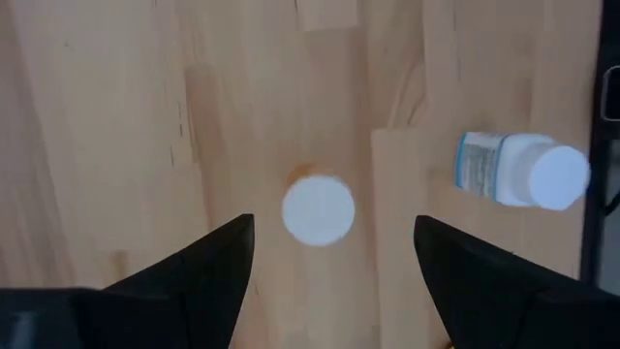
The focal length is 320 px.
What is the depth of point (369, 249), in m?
0.273
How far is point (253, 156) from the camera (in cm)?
25.1
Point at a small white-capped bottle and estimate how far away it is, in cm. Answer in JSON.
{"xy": [319, 207], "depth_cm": 19.4}
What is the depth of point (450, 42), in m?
0.249
